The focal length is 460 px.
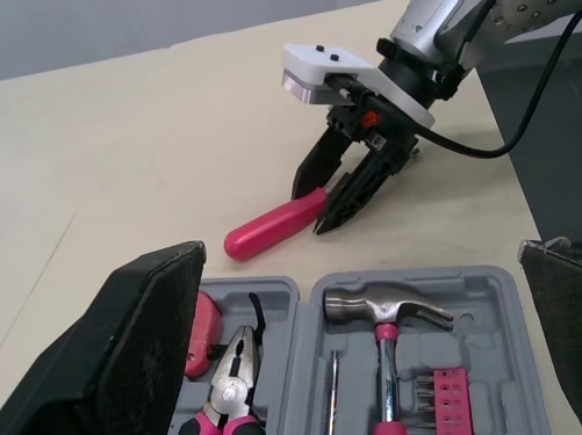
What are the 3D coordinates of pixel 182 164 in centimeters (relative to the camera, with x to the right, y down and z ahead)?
(-10.2, -5.1, 44.2)

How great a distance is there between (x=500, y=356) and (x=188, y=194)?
28.2 centimetres

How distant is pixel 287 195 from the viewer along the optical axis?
37.0 centimetres

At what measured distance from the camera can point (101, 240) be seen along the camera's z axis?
1.312 ft

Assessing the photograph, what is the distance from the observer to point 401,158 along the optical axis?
0.977ft

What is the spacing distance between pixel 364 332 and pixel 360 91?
140mm

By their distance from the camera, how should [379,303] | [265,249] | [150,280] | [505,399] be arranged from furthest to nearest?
[265,249] > [379,303] > [505,399] > [150,280]

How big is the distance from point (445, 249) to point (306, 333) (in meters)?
0.11

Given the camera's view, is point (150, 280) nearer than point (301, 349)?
Yes

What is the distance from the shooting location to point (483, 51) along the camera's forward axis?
278 millimetres

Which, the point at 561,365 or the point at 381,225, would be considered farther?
the point at 381,225

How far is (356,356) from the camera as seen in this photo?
0.25 m

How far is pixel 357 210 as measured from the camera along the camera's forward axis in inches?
12.87

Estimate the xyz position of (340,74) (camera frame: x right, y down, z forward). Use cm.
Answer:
(3.0, -8.5, 26.9)

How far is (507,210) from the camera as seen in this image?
298mm

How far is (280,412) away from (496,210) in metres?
0.19

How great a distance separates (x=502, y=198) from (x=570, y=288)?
249 mm

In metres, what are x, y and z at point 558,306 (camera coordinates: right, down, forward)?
(0.050, 0.017, 0.083)

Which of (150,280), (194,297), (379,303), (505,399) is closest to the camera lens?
(150,280)

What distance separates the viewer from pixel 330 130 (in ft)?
1.06

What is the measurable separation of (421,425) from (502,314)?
0.07 metres

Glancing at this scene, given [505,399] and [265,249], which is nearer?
[505,399]

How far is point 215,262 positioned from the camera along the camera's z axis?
34.1cm
